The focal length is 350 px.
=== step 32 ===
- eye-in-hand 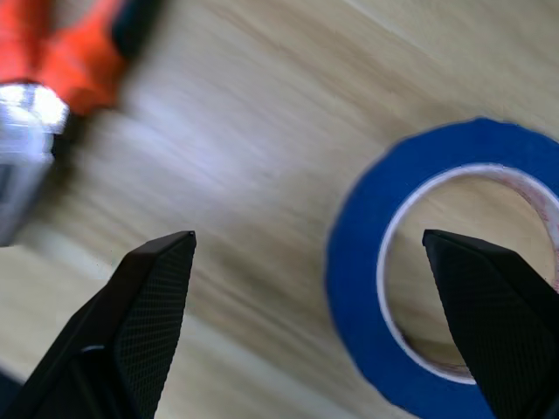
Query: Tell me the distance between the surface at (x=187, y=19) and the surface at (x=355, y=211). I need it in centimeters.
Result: 9.9
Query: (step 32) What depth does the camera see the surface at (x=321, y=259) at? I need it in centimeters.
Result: 13.5
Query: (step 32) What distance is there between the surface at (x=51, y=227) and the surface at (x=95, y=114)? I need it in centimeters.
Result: 4.6
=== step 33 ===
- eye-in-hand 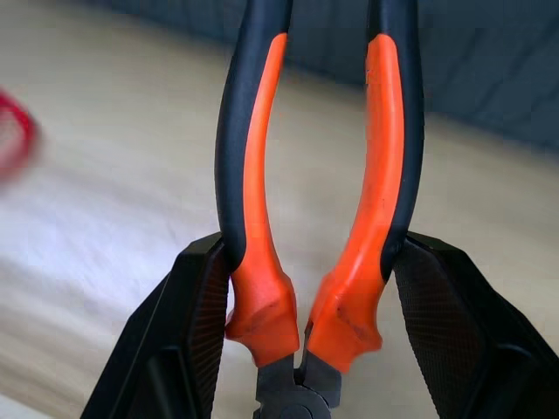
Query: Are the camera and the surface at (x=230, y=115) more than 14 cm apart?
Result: No
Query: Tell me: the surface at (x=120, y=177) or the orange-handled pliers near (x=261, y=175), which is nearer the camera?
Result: orange-handled pliers near (x=261, y=175)
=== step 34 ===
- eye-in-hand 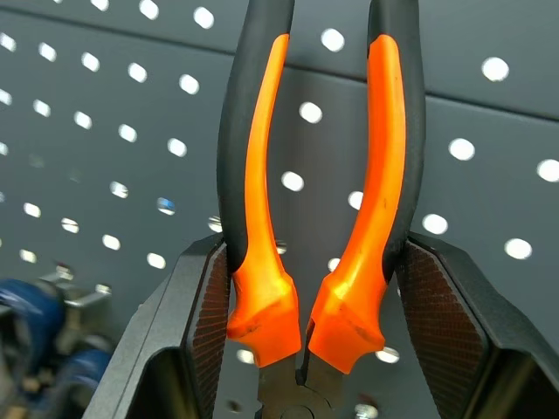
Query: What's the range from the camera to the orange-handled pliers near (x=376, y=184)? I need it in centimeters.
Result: 8.2
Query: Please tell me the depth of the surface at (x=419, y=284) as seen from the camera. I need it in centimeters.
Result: 8.2
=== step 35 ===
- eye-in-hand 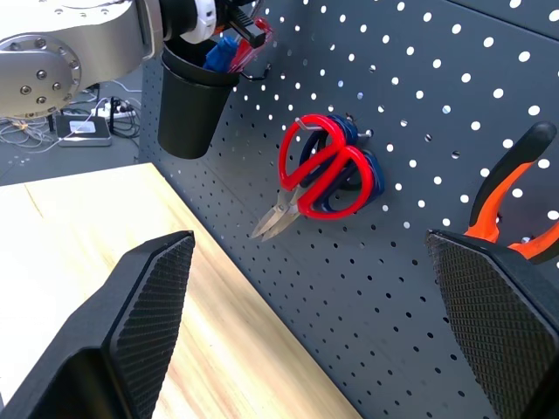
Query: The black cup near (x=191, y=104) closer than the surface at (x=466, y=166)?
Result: No
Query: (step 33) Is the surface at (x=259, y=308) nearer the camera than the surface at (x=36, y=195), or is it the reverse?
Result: surface at (x=259, y=308)
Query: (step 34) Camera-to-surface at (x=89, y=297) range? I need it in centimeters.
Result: 14.2
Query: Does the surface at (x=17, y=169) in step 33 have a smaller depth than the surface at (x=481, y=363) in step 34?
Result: No
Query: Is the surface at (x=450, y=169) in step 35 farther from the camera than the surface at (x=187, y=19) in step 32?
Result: Yes
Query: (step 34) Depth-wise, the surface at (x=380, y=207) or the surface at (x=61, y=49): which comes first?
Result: surface at (x=380, y=207)
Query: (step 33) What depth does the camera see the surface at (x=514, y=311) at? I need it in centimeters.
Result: 6.4
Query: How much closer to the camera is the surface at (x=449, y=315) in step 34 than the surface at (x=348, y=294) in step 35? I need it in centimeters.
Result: 28.3
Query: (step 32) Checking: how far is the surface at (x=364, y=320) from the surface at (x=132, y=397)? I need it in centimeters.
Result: 9.4
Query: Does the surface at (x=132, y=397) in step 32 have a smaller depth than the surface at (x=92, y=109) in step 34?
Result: Yes
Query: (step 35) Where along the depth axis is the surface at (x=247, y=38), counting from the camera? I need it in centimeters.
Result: 26.2
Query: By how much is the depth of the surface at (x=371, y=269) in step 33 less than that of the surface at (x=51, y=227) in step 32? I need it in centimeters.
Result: 4.9
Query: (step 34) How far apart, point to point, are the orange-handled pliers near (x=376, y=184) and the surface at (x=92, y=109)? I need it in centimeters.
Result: 11.6
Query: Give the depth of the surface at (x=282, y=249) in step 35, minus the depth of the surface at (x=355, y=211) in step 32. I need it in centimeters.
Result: 27.9
